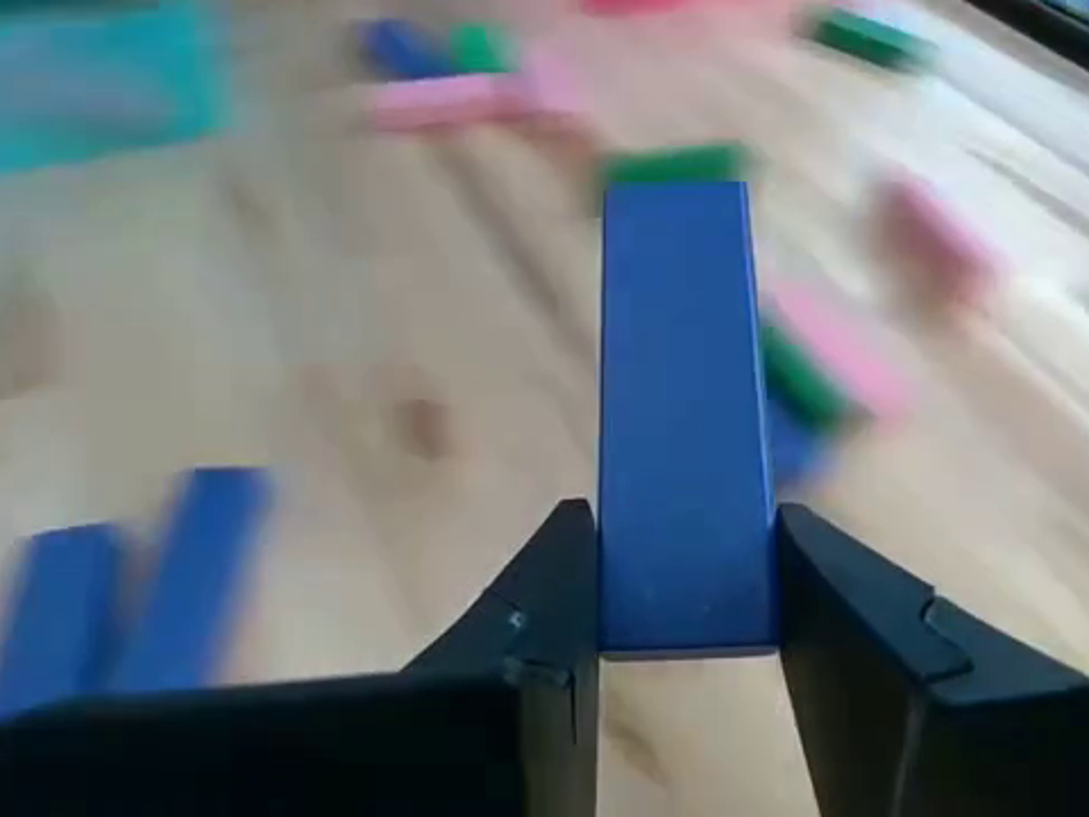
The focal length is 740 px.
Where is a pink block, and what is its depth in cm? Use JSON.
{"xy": [829, 337], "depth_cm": 29.4}
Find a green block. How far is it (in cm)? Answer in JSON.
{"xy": [482, 44], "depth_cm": 43.5}
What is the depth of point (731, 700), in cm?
22.3
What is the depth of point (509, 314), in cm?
31.9
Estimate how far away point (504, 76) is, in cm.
41.9
